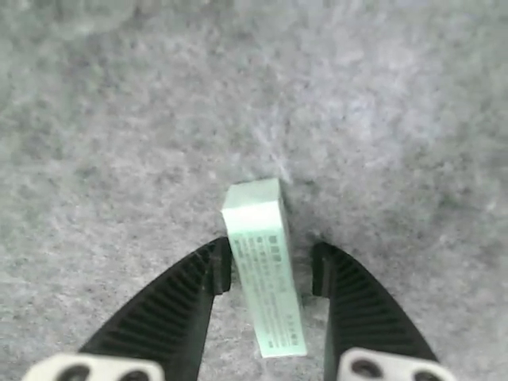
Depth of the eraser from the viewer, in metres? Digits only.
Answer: 0.119
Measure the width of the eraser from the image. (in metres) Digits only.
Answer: 0.018
